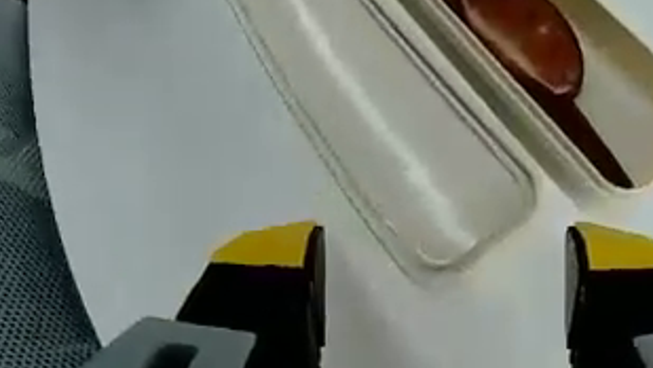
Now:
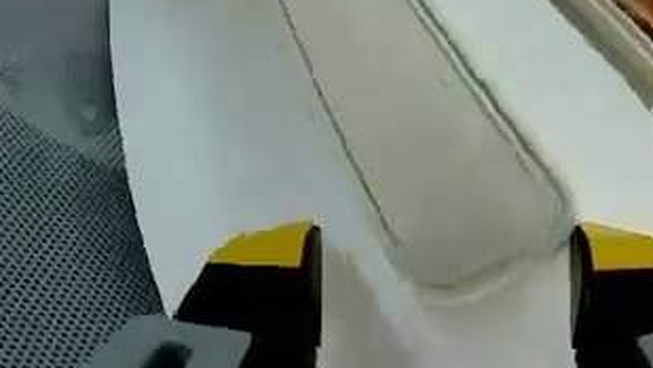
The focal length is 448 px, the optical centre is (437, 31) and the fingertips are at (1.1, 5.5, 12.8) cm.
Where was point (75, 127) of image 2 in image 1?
out of view
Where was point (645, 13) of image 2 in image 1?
[520, 58]
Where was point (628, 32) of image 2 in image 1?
[499, 77]
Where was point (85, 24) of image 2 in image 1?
[4, 41]
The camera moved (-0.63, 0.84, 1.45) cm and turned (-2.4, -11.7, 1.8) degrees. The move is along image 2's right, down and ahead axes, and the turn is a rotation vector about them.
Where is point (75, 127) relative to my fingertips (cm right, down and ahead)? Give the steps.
Same point in image 1: out of view, so can't triangulate
Depth by eye ≈ 17.3 cm
Right of the camera ≈ -19.0 cm
Down from the camera ≈ 5.1 cm
Offset = (right, down, depth) − fingertips = (-19.0, 5.1, 17.3) − (1.1, 5.5, 12.8) = (-20.1, -0.4, 4.5) cm
Between the fingers? no
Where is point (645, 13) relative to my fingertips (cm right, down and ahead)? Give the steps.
Same point in image 1: (520, 58)
Lens distortion: too large to triangulate
Depth by eye ≈ 14.0 cm
Right of the camera ≈ 7.1 cm
Down from the camera ≈ -0.6 cm
Offset = (right, down, depth) − fingertips = (7.1, -0.6, 14.0) − (1.1, 5.5, 12.8) = (6.0, -6.1, 1.2) cm
Between the fingers? no
